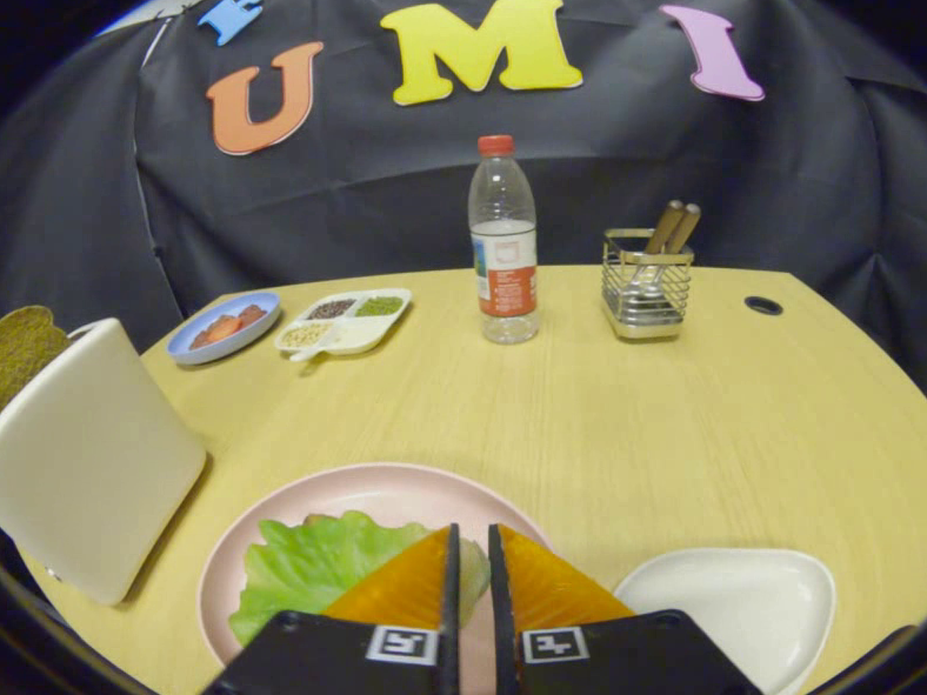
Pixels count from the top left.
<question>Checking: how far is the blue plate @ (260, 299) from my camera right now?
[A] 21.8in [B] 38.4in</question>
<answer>[A]</answer>
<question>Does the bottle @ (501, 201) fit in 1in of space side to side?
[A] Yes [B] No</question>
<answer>[B]</answer>
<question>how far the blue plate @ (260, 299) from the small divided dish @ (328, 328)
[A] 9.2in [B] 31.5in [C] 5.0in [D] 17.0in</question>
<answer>[A]</answer>
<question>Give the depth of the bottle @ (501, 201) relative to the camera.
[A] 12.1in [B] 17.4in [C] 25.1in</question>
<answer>[A]</answer>
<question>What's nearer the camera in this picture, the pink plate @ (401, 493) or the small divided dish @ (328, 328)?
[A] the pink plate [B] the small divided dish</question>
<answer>[A]</answer>
